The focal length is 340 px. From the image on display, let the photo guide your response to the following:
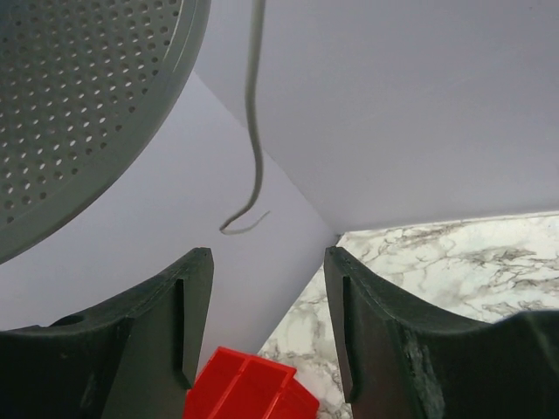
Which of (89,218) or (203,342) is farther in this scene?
(203,342)

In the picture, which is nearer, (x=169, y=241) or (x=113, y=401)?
(x=113, y=401)

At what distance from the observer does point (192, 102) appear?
2.468 ft

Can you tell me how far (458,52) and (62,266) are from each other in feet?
2.267

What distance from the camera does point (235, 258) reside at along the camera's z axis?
756mm

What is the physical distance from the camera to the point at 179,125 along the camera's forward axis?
2.397ft

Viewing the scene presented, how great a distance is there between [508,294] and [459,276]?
0.079 meters

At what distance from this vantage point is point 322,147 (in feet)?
2.294

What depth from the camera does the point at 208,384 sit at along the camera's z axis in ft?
2.017

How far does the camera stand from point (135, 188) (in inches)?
26.40

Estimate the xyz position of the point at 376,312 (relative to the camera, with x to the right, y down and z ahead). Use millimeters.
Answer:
(22, 23, 77)

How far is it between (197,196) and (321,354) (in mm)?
399

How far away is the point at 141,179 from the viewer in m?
0.678

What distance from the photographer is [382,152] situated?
613 mm

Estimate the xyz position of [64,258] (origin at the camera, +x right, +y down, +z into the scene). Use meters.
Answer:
(-0.382, 0.083, 0.596)

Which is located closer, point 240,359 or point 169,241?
point 240,359

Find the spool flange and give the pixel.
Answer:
(79,96)

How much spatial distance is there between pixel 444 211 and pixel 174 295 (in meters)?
0.618
